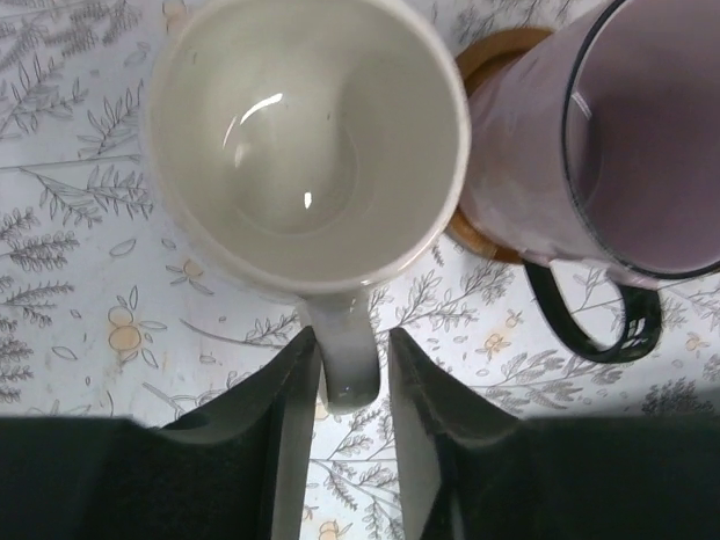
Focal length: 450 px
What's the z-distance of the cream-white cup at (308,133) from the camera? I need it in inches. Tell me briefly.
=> The distance from the camera to the cream-white cup at (308,133) is 7.2 in.
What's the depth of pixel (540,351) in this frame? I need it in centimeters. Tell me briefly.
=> From where the picture was taken, pixel (540,351) is about 24.0 cm away.
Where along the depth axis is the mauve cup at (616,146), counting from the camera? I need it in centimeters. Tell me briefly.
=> Measured from the camera, the mauve cup at (616,146) is 20.3 cm away.
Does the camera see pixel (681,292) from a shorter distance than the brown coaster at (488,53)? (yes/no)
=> no
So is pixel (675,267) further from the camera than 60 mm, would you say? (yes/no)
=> yes
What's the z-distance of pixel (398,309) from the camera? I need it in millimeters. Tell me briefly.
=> The depth of pixel (398,309) is 218 mm.
